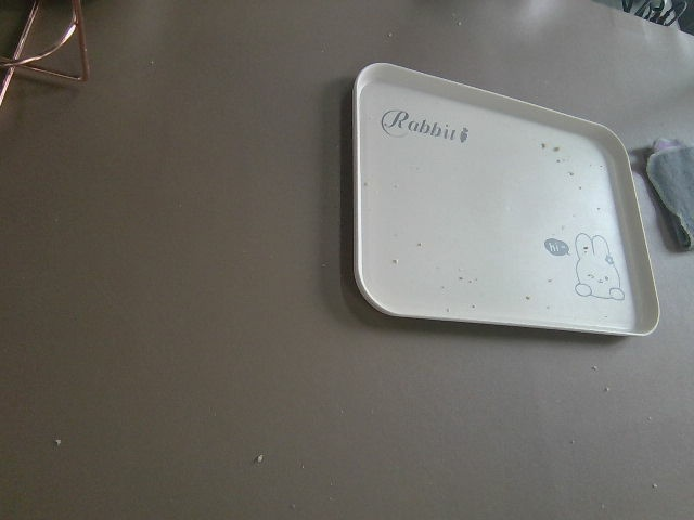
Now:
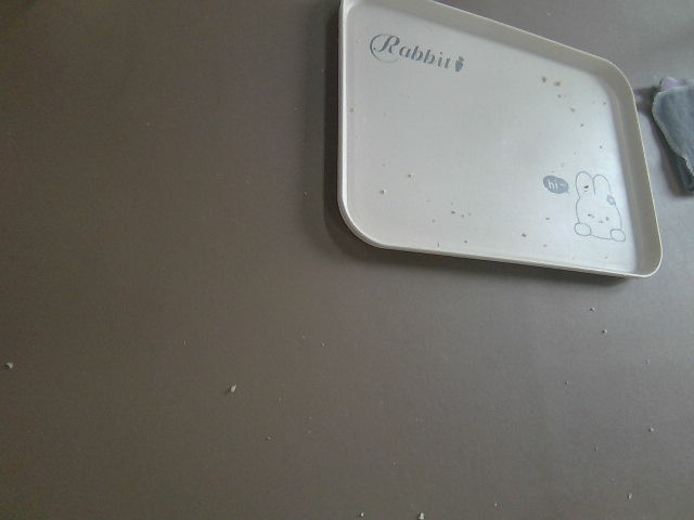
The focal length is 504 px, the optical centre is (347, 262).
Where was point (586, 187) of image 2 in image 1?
[585, 249]
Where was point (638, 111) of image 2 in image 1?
[633, 171]
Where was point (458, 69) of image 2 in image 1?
[462, 140]
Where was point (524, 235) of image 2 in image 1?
[527, 298]
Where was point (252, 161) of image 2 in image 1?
[273, 237]
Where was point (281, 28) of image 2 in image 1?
[299, 109]
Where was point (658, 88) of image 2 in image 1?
[652, 149]
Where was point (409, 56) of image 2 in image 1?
[417, 130]
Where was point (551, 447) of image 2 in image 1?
[559, 507]
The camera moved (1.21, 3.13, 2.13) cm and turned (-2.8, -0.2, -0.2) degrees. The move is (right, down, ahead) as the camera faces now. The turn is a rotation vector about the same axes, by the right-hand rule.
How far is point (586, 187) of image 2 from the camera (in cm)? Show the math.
Same point in image 1: (585, 249)
Lens distortion: small
With the camera's turn undone = (585, 249) rotated by (2.8, 0.2, 0.2) degrees = (588, 225)
Parallax in y = 225 - 187 = 38 px
Pixels from centre = 225 - 262 = -37 px
Depth = (focal length * move down - pixels from centre * move ahead) / parallax = (504 * 3.13 - (-37) * 2.13) / 38 = (1577.52 - (-78.81)) / 38 = 1656.33 / 38 = 43.6 cm
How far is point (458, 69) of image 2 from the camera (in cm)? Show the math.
Same point in image 1: (462, 140)
Lens distortion: small
With the camera's turn undone = (462, 140) rotated by (2.8, 0.2, 0.2) degrees = (466, 114)
Parallax in y = 114 - 69 = 45 px
Pixels from centre = 114 - 262 = -148 px
Depth = (focal length * move down - pixels from centre * move ahead) / parallax = (504 * 3.13 - (-148) * 2.13) / 45 = (1577.52 - (-315.24)) / 45 = 1892.76 / 45 = 42.1 cm
